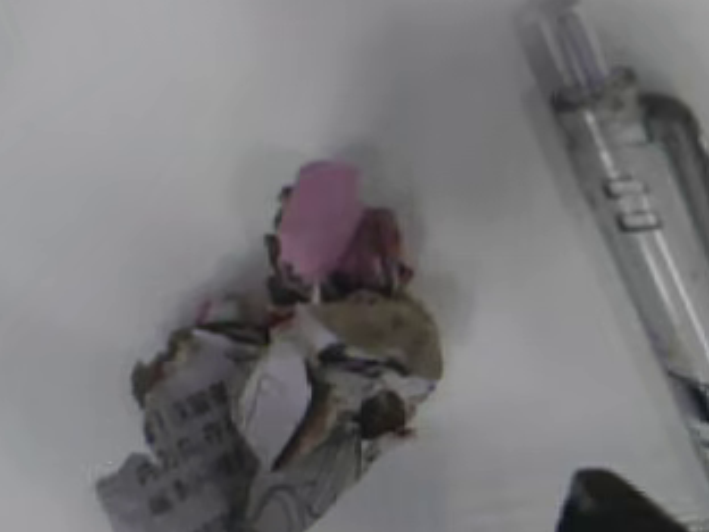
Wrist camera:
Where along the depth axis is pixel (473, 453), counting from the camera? Maybe 17.1 centimeters.
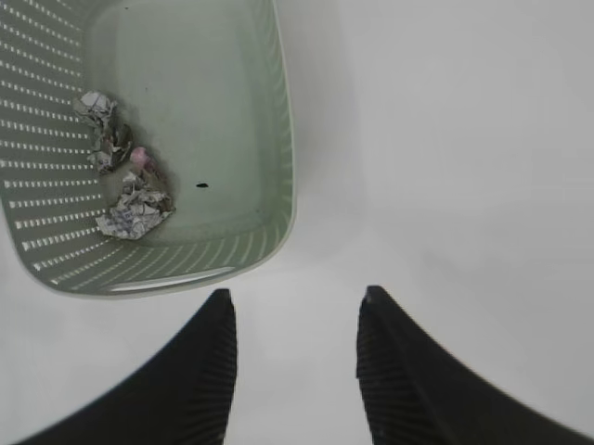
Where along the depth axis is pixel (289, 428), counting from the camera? Maybe 32.2 centimeters.
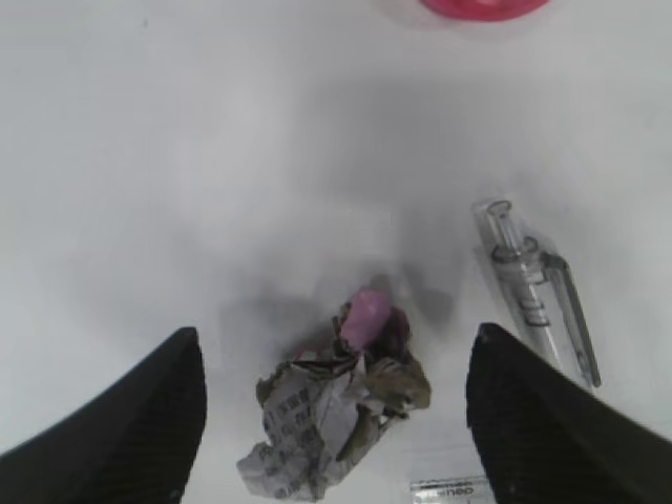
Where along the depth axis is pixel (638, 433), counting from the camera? Maybe 7.5 centimeters.
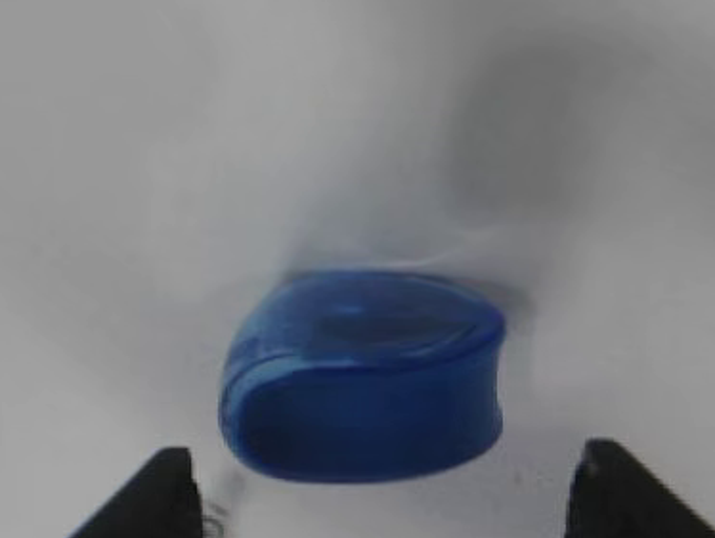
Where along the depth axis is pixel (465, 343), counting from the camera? Maybe 12.6 centimeters.
